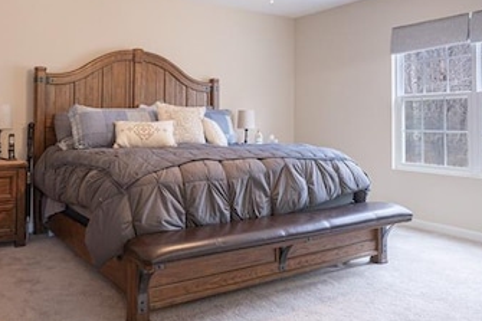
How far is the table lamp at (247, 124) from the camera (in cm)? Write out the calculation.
Edge pixels: (245, 109), (246, 143)
Physical size ≈ 39.6 cm
Apparent size = sqrt((246 - 245)^2 + (143 - 109)^2) = 34 px
Focal length ≈ 440 px
Distance = focal length * physical size / apparent size = 440 * 39.6 / 34 = 512.5 cm
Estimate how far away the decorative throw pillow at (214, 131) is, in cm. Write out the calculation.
Edge pixels: (205, 116), (220, 146)
Physical size ≈ 31.4 cm
Apparent size = sqrt((220 - 205)^2 + (146 - 116)^2) = 34 px
Distance = focal length * physical size / apparent size = 440 * 31.4 / 34 = 406.4 cm
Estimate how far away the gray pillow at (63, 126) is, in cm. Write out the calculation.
Edge pixels: (60, 112), (64, 139)
Physical size ≈ 24.5 cm
Apparent size = sqrt((64 - 60)^2 + (139 - 112)^2) = 27 px
Distance = focal length * physical size / apparent size = 440 * 24.5 / 27 = 399.3 cm
